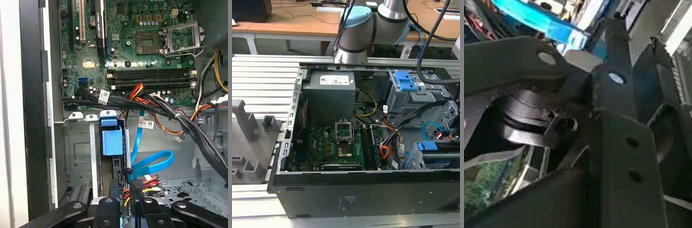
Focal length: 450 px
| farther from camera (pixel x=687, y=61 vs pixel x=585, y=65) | Pixel x=687, y=61. |
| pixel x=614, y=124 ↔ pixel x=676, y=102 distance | 39 millimeters. |
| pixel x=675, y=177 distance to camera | 109 millimeters. |
